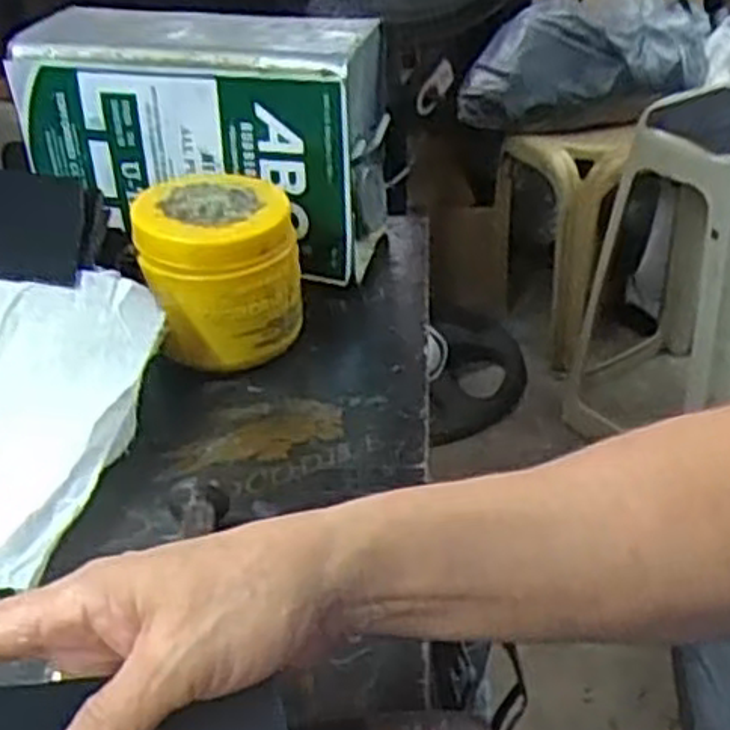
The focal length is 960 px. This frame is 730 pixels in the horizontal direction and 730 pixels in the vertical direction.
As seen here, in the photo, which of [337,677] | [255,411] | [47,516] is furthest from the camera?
[255,411]

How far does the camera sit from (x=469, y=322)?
6.599 feet

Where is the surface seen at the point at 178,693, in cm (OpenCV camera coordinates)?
(-5.8, 10.2, 29.5)

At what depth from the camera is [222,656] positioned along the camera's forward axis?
0.973 ft

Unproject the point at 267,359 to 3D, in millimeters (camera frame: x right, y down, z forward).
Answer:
(-59, -3, 584)

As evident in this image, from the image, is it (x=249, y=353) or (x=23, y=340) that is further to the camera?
(x=249, y=353)

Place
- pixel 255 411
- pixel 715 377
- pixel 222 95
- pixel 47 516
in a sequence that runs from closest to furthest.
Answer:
pixel 47 516 < pixel 255 411 < pixel 222 95 < pixel 715 377

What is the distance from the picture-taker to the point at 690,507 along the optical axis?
1.114 ft

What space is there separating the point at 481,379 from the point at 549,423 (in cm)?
14.7

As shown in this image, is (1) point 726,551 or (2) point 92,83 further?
(2) point 92,83

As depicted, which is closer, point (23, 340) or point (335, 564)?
point (335, 564)

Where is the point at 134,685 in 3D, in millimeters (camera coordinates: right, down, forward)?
(-71, 99, 294)

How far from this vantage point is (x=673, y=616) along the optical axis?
35.0 centimetres

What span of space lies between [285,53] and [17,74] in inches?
7.36

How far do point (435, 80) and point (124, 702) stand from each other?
1.332m

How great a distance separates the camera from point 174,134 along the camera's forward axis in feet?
2.084

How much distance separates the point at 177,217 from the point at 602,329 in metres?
1.469

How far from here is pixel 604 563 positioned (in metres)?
0.339

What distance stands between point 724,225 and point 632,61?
0.377 m

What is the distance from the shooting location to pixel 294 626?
307 mm

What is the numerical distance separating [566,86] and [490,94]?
124 millimetres

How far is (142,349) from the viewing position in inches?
20.04

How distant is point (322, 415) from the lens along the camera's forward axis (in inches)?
21.54
